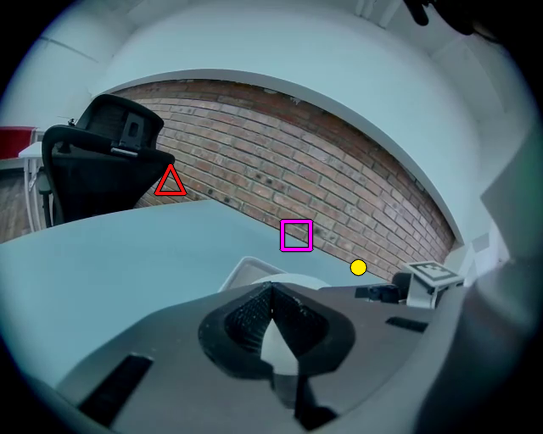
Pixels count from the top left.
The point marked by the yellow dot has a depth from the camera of 69 centimeters.
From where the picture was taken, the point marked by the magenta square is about 68 centimeters away.
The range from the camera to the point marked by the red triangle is 69 centimeters.
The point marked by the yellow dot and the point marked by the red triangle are 134 centimeters apart.
